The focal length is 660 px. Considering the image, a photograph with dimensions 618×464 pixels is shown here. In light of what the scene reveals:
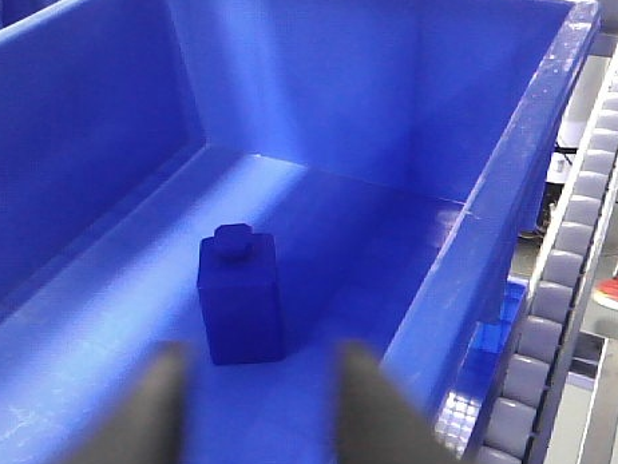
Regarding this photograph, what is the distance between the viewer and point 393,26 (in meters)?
0.473

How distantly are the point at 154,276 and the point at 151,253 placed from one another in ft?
0.087

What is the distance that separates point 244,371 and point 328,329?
63mm

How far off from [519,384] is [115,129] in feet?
1.154

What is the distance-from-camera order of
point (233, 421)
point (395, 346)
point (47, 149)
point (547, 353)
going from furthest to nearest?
point (47, 149) → point (547, 353) → point (233, 421) → point (395, 346)

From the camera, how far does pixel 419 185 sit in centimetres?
54.3

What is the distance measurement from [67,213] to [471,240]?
352 mm

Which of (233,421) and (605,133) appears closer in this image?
(233,421)

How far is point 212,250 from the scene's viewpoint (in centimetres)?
38.5

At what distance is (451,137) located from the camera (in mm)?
504

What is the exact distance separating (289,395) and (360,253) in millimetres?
138

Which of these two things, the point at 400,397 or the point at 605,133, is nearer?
the point at 400,397

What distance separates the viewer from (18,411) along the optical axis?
39.0 cm

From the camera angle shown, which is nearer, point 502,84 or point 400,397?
point 400,397

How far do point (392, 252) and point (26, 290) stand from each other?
270 mm

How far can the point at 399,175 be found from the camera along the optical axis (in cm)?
54.7

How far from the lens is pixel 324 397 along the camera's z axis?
39.2cm

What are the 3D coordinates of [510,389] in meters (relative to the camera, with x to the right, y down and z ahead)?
(0.121, 0.096, 0.412)

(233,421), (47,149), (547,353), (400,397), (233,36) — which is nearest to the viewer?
(400,397)

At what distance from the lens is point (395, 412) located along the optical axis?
95mm

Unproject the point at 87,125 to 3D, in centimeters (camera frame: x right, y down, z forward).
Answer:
(-16.9, -8.2, 49.7)

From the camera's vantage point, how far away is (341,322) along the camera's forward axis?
0.440 meters

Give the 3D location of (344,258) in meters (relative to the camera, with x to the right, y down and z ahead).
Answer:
(0.026, 0.020, 0.489)
